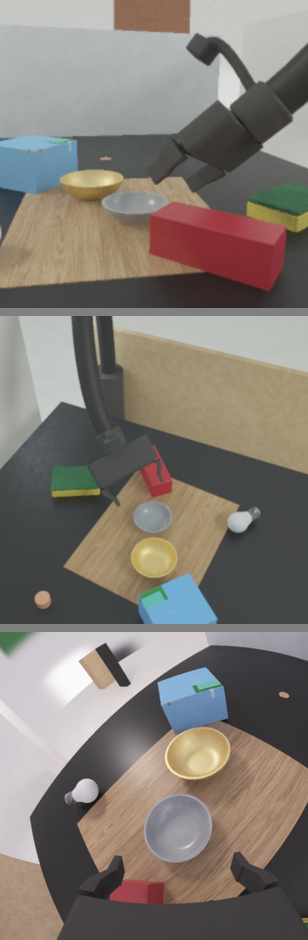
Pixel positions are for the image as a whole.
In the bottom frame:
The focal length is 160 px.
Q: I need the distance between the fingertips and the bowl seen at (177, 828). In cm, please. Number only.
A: 7.2
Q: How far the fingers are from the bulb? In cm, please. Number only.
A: 20.8
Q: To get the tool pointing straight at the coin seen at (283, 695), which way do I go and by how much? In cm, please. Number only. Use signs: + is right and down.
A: [24.1, -23.1]
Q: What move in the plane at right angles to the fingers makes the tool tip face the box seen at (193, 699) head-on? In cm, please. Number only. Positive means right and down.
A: [3.1, -17.9]
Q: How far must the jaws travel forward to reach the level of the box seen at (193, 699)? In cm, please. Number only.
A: 14.8
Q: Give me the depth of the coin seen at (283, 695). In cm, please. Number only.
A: 25.1
